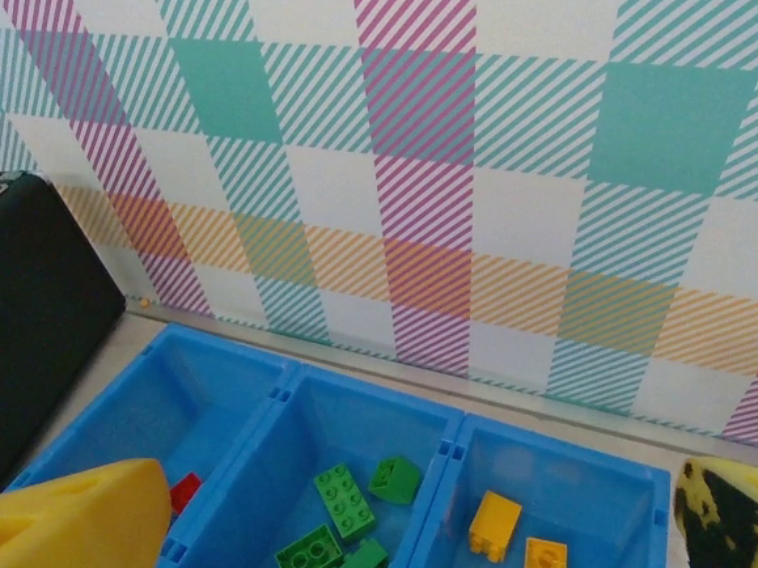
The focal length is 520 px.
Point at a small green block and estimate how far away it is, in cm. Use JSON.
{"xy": [347, 507], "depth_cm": 45.3}
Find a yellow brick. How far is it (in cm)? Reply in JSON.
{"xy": [490, 533], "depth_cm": 41.9}
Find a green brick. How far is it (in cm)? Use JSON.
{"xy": [304, 562], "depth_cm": 42.9}
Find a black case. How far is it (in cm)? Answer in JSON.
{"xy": [62, 302], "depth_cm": 56.2}
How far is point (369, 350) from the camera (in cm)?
62.5
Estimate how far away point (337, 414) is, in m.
0.468
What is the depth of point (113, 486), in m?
0.079
